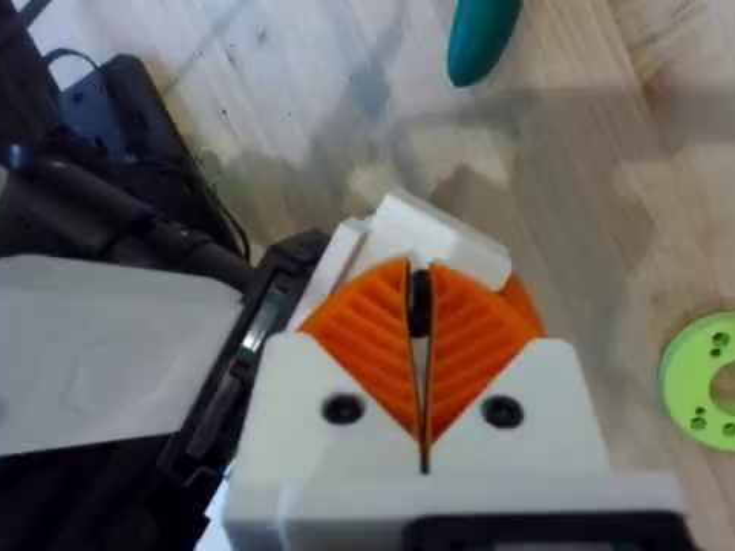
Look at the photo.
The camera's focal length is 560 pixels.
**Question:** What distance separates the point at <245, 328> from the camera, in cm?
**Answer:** 20.2 cm

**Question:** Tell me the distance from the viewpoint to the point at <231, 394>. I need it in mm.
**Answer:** 210 mm

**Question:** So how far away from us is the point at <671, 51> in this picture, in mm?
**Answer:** 307 mm

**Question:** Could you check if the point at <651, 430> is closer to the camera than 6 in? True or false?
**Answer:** false

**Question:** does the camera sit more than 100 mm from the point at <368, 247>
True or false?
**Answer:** true

